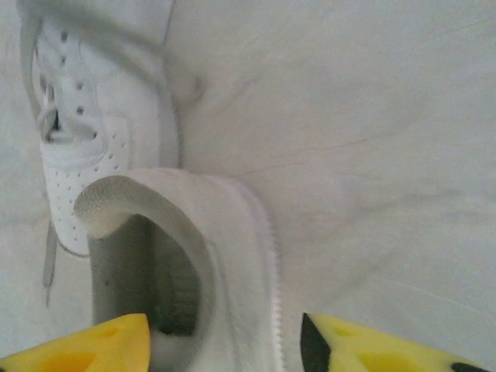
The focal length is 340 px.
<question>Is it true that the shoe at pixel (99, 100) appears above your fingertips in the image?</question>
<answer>yes</answer>
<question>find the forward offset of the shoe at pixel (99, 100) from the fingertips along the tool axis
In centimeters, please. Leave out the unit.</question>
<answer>12.5</answer>
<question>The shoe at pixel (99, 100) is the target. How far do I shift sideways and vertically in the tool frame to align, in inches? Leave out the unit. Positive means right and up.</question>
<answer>-2.7, 1.7</answer>
